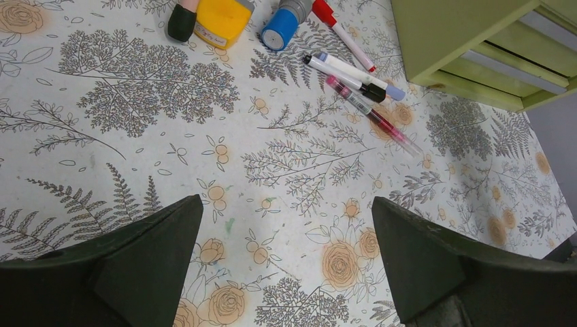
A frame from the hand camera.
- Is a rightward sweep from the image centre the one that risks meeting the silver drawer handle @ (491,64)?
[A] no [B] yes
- B
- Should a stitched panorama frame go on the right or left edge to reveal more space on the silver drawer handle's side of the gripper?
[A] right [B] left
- A
